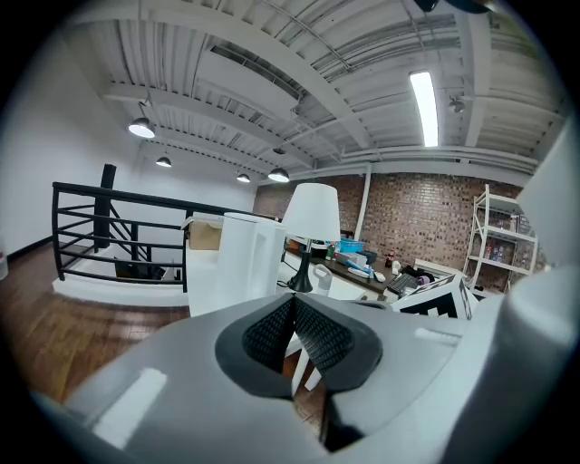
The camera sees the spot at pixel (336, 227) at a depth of 16.4 inches.
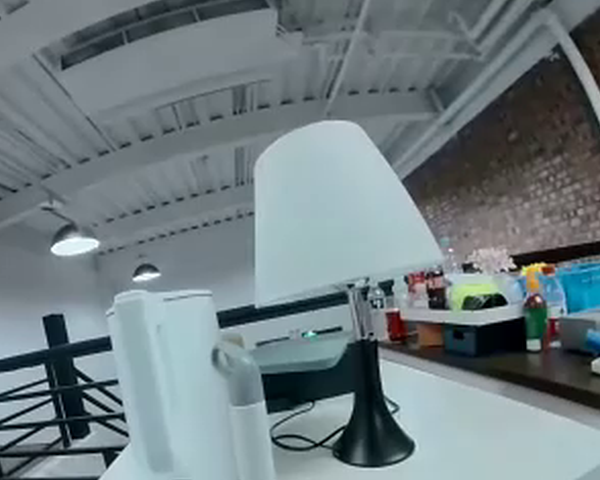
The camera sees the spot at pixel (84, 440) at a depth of 68.4 inches.
